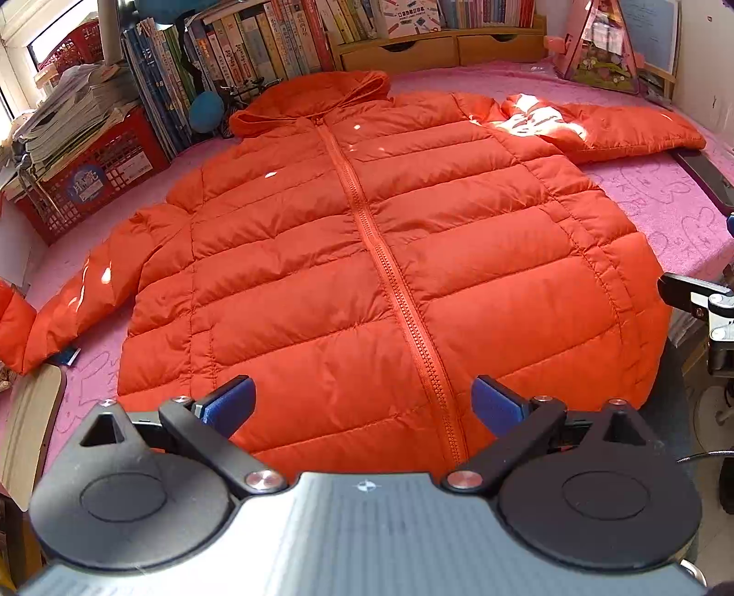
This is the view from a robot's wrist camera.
(1) How far into the scene is the surface at (x=105, y=136), counting from the camera? Answer in cm.
Solution: 43.2 centimetres.
(2) How far into the scene is the surface at (x=444, y=164), counting from the camera? Answer in cm.
Solution: 28.5 centimetres.
(3) How far into the scene is the surface at (x=647, y=368), counting from the camera? Answer in cm.
Solution: 18.8 centimetres.
(4) How far into the scene is the surface at (x=191, y=53), counting from the camera? Answer in cm.
Solution: 43.2 centimetres.
(5) How far into the scene is the surface at (x=111, y=262), counting from the camera? Answer in cm.
Solution: 29.9 centimetres.
(6) How far into the scene is the surface at (x=441, y=190), counting from the camera? Answer in cm.
Solution: 26.6 centimetres.
(7) depth from camera for the surface at (x=363, y=416)
Answer in cm.
Solution: 17.9 centimetres.
